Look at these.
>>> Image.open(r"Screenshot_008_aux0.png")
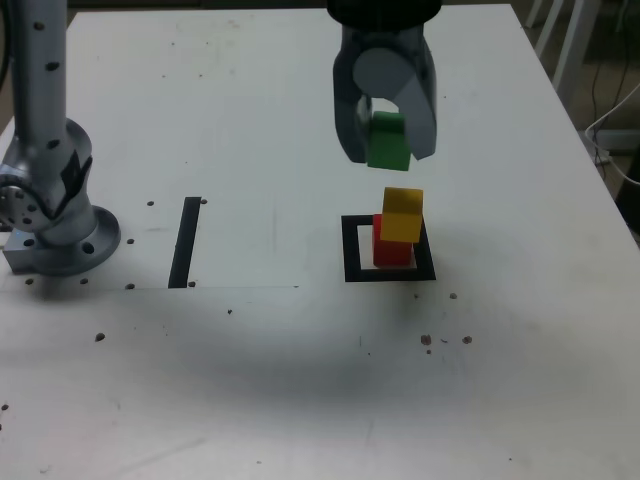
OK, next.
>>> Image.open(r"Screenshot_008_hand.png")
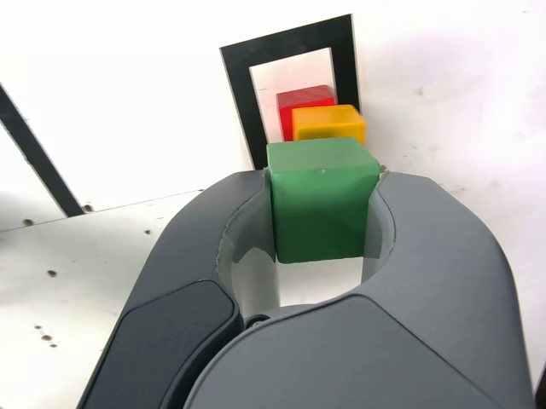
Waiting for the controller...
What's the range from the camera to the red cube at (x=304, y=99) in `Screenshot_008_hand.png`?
234 mm
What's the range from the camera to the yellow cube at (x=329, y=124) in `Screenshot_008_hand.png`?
193 mm
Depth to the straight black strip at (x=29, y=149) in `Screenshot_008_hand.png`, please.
283 mm
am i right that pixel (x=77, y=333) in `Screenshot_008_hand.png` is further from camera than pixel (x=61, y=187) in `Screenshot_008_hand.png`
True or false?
true
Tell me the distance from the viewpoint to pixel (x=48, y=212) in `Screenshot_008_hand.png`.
316 mm
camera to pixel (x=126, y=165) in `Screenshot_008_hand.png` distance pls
293 mm
